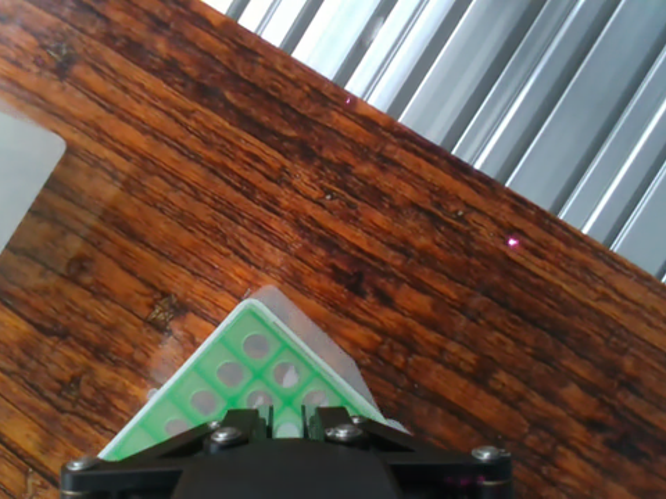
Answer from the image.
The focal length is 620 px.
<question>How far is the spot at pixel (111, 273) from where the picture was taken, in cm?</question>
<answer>40.1 cm</answer>
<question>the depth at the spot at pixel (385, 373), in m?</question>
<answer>0.411 m</answer>
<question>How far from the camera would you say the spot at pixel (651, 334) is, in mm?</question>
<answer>417 mm</answer>
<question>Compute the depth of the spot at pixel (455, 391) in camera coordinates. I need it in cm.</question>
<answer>41.3 cm</answer>
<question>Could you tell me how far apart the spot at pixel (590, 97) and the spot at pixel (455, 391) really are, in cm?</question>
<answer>20.8 cm</answer>
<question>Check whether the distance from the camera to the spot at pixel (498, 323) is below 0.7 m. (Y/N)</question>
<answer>Y</answer>
